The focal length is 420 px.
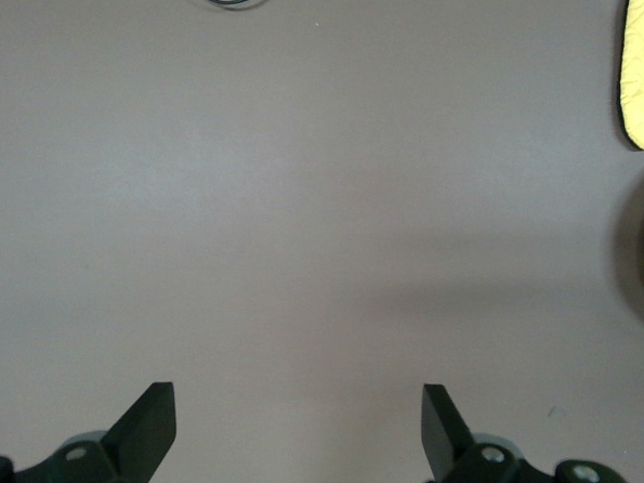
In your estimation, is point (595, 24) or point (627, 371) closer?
point (595, 24)

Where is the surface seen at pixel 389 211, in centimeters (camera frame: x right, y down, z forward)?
(9.9, -4.4, 62.0)

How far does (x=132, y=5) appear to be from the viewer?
60.1cm

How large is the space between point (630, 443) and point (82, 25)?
1044mm

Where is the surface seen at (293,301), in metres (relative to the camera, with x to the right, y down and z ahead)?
(-0.042, 0.091, 0.633)

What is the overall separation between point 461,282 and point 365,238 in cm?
16.0

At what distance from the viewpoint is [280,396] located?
647 millimetres

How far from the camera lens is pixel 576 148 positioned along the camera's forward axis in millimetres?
612

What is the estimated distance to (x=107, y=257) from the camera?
0.631 metres

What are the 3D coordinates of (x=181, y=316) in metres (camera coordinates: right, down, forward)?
(-0.214, 0.115, 0.638)

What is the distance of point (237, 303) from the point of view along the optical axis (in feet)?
2.081

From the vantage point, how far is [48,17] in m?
0.603

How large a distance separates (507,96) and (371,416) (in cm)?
52.1

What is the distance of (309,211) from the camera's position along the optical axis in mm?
620

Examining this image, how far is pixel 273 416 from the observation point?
651mm

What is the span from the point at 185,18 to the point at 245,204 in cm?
27.5

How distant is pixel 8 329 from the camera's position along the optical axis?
0.643 metres

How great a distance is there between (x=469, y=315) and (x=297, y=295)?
0.865ft

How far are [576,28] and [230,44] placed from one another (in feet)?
1.626

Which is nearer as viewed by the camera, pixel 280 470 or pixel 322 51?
pixel 322 51
